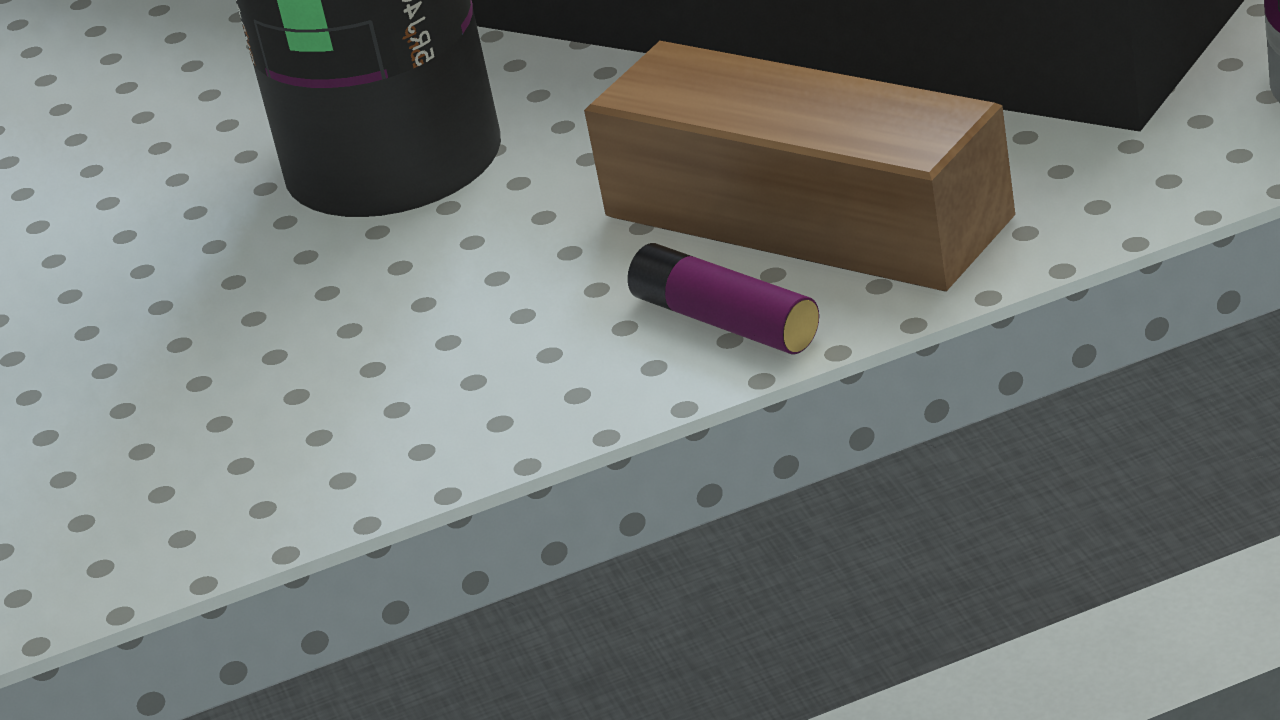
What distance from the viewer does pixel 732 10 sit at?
89.3cm

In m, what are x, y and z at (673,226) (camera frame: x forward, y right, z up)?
(0.839, 0.009, 0.034)

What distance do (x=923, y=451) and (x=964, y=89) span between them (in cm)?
119.2

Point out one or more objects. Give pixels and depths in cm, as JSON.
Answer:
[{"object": "battery", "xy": [723, 298], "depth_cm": 79.2}]

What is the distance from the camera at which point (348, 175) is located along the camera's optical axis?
0.87 m

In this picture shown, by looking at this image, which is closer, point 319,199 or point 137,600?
point 137,600

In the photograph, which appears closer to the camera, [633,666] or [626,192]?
[626,192]

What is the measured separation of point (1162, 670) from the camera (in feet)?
1.21

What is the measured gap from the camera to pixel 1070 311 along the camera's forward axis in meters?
0.80

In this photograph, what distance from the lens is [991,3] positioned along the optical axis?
2.773 ft

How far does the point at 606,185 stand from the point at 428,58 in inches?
2.26

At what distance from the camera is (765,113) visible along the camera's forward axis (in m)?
0.81

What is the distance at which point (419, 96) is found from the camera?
2.808 feet

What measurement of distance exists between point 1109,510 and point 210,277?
3.880 feet

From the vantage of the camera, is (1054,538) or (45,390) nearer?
(45,390)

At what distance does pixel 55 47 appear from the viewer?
38.58 inches

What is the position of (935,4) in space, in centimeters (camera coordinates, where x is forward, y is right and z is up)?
(85.5, 7.6, 9.2)

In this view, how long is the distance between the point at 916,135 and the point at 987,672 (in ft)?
1.41
